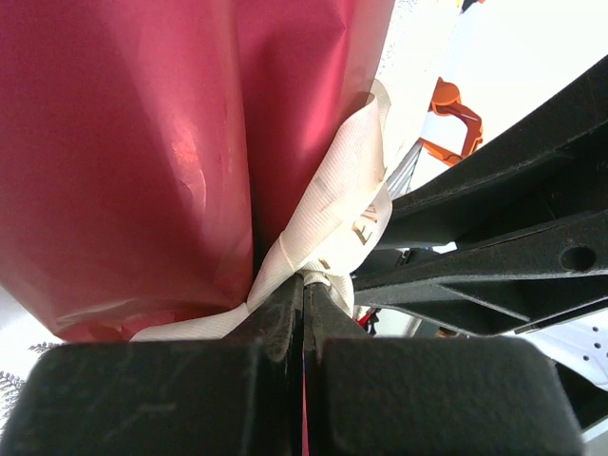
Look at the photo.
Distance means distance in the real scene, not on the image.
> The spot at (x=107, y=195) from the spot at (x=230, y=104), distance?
Approx. 3.2 cm
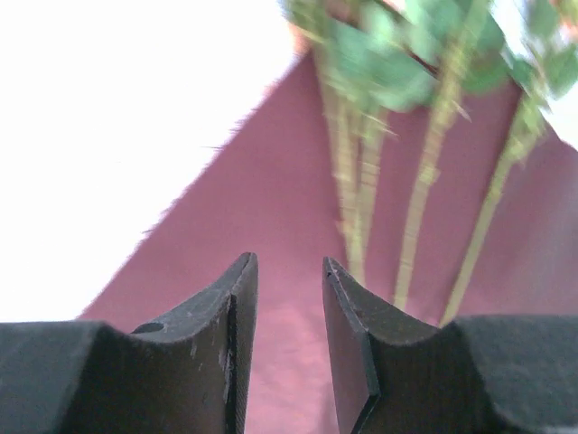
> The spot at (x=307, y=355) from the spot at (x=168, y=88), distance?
Approx. 26.3 cm
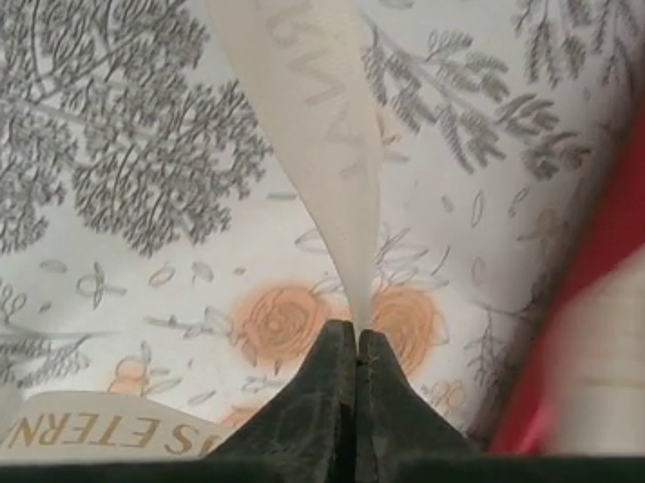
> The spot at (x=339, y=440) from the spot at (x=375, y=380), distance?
Approx. 2.3 cm
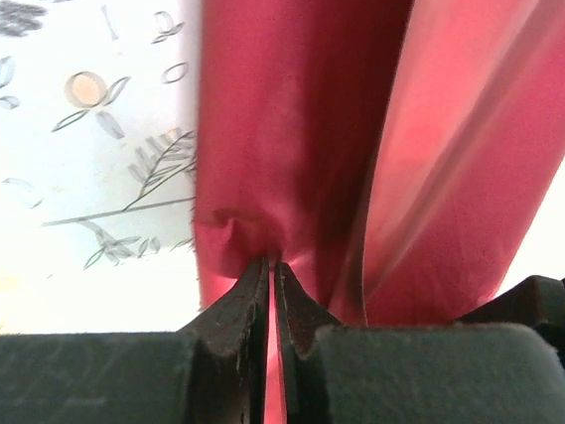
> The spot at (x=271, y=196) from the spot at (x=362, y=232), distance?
Approx. 5.8 cm
